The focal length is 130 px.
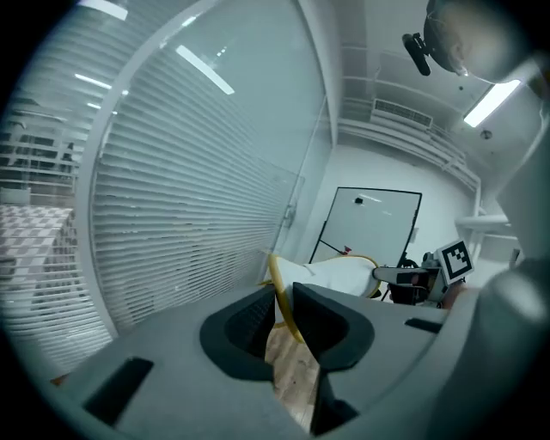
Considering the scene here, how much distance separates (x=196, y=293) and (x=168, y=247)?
0.316 metres

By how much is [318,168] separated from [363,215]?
32.29 inches

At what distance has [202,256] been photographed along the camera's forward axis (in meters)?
0.494

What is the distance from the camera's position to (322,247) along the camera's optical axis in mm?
2161

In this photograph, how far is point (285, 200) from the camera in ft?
3.467

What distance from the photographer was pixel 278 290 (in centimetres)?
9.9

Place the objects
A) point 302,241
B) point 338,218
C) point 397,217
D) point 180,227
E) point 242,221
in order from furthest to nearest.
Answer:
1. point 302,241
2. point 338,218
3. point 397,217
4. point 242,221
5. point 180,227

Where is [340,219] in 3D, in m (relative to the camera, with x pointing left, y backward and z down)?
(-0.858, -1.694, -0.021)

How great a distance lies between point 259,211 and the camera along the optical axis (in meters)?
0.769

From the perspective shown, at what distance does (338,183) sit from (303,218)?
3.036 feet

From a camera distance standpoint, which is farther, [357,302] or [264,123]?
[264,123]

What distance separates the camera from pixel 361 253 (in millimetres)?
1301

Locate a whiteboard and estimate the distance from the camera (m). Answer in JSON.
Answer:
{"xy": [370, 225], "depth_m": 1.288}

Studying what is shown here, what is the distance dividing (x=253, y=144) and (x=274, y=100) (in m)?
0.254

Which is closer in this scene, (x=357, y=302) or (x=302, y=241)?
(x=357, y=302)

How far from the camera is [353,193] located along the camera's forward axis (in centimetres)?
159.9

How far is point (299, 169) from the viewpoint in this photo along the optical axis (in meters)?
1.062

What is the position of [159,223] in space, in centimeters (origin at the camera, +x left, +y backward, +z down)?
(34.7, -29.9, 0.8)
